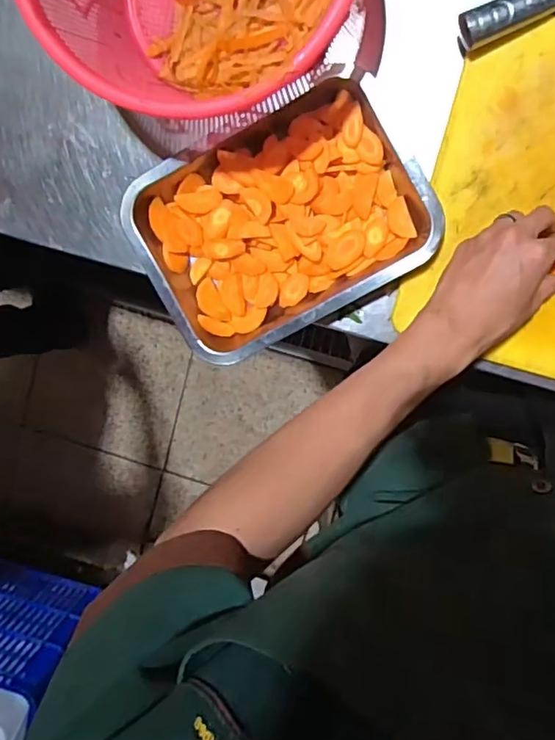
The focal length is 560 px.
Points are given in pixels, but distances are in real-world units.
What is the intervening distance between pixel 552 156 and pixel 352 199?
6.94 inches

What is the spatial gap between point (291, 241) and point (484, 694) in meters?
0.37

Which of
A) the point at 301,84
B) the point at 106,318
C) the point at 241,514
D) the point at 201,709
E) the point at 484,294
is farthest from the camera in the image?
the point at 106,318

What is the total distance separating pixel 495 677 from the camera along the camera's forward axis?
0.24m

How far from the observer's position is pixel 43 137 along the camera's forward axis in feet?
1.78

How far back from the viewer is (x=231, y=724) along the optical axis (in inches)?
9.54

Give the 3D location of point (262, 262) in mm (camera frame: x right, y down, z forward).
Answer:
(-13, -102, 513)

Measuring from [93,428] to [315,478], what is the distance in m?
1.40

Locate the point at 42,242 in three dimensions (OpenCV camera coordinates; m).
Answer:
(-0.235, -0.132, 0.574)

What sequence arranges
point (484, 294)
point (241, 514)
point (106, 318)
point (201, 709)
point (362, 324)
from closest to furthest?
point (201, 709), point (241, 514), point (484, 294), point (362, 324), point (106, 318)

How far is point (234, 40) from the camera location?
0.47 metres

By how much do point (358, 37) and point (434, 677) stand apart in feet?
1.57

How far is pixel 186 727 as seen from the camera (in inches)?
9.08

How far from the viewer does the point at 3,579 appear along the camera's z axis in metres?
1.38

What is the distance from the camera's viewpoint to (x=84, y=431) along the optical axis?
65.37 inches

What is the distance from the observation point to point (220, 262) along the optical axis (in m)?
0.53

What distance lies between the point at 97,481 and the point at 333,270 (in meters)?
1.41

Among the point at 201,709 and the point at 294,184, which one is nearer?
the point at 201,709

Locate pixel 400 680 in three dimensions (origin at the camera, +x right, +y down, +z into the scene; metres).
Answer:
(0.051, 0.123, 0.242)

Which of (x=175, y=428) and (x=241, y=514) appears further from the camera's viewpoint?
(x=175, y=428)

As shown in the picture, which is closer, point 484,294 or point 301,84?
point 484,294

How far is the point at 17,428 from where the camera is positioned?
1.59m

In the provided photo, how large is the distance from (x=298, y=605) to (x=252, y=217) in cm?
33.9
